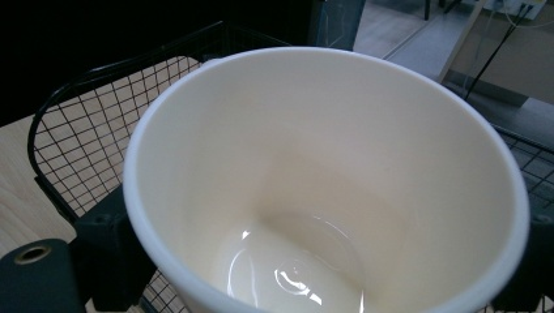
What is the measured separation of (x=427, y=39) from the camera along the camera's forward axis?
6.915ft

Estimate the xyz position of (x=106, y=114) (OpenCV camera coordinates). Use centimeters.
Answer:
(-25.1, -6.2, 41.8)

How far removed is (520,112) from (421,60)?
63.6 centimetres

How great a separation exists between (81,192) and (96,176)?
0.024 metres

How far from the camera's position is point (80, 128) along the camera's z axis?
0.395m

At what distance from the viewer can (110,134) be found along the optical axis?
1.279 feet

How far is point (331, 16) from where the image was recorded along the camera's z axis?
1.465 meters

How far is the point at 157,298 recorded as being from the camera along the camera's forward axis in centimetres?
24.6

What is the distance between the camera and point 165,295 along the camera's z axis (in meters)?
0.248

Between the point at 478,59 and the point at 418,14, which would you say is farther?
the point at 418,14

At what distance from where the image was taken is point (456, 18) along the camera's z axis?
245.5 centimetres

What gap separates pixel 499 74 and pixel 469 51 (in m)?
0.151

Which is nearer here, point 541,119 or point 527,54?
point 527,54

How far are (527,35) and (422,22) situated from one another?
1517 millimetres

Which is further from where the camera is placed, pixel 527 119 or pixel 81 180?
pixel 527 119

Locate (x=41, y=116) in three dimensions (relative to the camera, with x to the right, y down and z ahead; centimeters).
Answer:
(-15.7, -2.6, 18.8)

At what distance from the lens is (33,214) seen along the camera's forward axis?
0.981 feet
